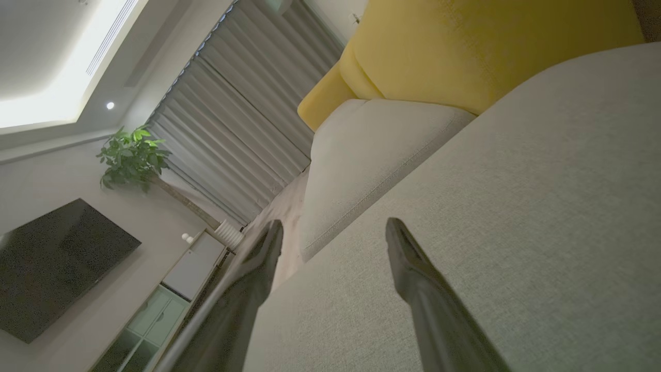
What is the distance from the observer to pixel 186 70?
3.253m

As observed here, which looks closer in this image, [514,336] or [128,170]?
[514,336]

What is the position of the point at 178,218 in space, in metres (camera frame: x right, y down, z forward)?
(-1.974, 0.151, 3.276)

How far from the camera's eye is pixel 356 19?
1.966 metres

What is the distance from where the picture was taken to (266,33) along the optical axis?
122.39 inches

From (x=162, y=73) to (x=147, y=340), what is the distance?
313.8 centimetres

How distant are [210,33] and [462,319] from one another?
3.997 m

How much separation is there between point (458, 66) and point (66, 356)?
2.727m

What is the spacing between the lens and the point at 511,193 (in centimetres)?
24.0

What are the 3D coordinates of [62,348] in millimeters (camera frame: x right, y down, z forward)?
(-1875, 991, 1664)

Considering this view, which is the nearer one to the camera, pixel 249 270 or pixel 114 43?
pixel 249 270

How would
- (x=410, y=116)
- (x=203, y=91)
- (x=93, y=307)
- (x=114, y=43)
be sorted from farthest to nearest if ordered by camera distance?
(x=203, y=91), (x=114, y=43), (x=93, y=307), (x=410, y=116)

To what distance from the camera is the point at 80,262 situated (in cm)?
203.2

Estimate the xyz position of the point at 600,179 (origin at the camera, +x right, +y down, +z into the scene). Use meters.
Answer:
(0.208, -0.021, 0.188)

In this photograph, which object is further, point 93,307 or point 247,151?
point 247,151

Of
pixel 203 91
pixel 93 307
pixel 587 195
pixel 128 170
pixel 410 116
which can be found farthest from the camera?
pixel 203 91

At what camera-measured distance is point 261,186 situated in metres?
3.887

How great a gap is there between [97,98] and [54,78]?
699 mm

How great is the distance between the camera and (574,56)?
44.3 centimetres

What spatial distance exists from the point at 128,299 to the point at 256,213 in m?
2.072

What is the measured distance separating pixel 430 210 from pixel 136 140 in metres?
3.685

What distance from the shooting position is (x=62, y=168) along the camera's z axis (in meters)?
2.521

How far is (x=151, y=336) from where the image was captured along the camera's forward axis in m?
1.860
